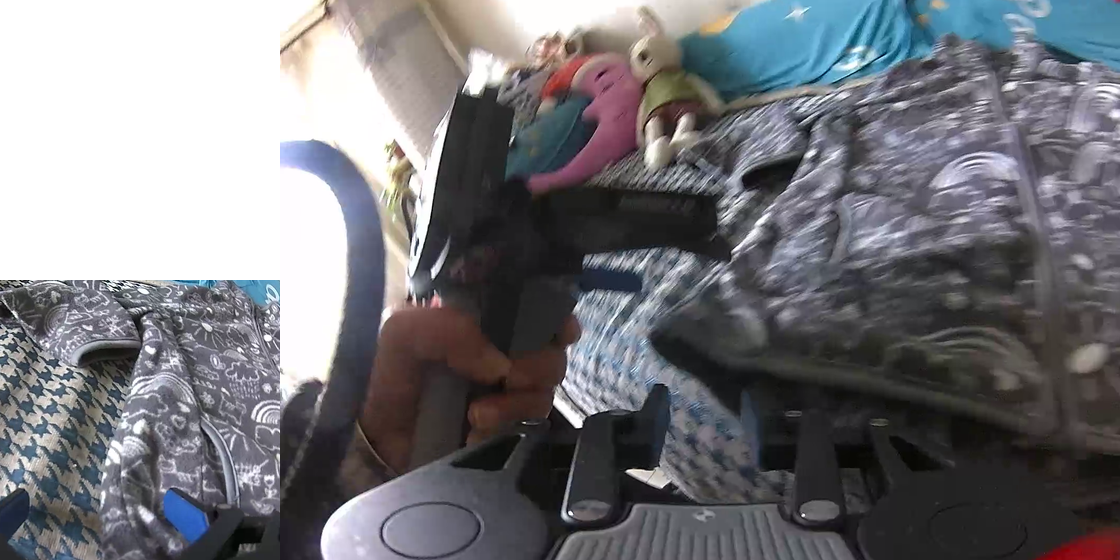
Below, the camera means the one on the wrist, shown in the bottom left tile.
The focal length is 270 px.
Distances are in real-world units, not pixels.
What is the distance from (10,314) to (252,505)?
28.7 centimetres

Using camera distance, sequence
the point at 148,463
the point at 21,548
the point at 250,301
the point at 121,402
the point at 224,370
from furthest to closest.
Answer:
the point at 250,301, the point at 224,370, the point at 121,402, the point at 148,463, the point at 21,548

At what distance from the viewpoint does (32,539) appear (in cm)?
13.4

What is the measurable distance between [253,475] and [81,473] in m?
0.12

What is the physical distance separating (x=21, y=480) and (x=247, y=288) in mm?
496

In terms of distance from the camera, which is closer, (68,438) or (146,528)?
(146,528)

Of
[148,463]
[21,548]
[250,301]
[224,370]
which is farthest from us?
[250,301]

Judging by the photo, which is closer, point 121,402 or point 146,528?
point 146,528

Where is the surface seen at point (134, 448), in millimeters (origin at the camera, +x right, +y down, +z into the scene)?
(-3, 18, 173)

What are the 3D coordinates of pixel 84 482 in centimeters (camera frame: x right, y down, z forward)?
(-3.6, 4.1, 17.0)

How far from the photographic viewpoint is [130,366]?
10.51 inches

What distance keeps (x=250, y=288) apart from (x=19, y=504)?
51.6 centimetres

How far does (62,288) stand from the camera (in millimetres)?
266

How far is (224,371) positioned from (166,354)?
66mm

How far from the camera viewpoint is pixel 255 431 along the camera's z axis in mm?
236

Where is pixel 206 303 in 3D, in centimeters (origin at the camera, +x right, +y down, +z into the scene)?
(10.6, -17.5, 37.2)

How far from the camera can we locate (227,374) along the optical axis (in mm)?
268

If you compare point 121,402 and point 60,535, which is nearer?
point 60,535

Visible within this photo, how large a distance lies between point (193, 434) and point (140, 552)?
0.10 m

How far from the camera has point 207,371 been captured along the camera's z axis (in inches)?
10.58

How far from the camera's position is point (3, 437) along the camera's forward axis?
0.579 ft

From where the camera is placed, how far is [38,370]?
234 millimetres

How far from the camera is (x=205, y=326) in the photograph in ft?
1.03
